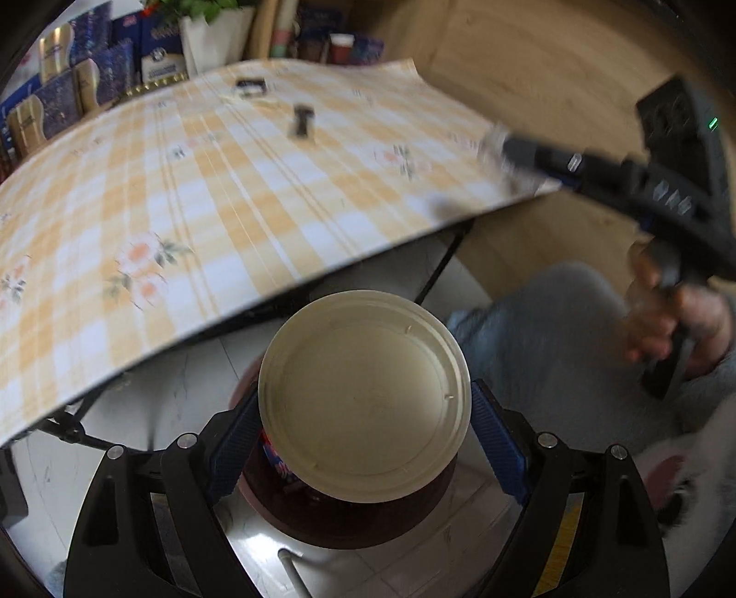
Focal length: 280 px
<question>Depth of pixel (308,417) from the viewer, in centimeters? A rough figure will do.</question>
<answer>11</answer>
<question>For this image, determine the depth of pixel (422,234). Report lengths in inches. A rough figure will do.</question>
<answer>9</answer>
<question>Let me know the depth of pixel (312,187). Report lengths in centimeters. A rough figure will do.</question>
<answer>23</answer>
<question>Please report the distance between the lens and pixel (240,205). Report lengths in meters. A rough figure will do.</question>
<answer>0.20</answer>
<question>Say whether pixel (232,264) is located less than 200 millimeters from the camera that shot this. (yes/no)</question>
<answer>yes</answer>
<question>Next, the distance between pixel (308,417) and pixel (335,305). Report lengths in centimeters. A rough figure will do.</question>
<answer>5</answer>
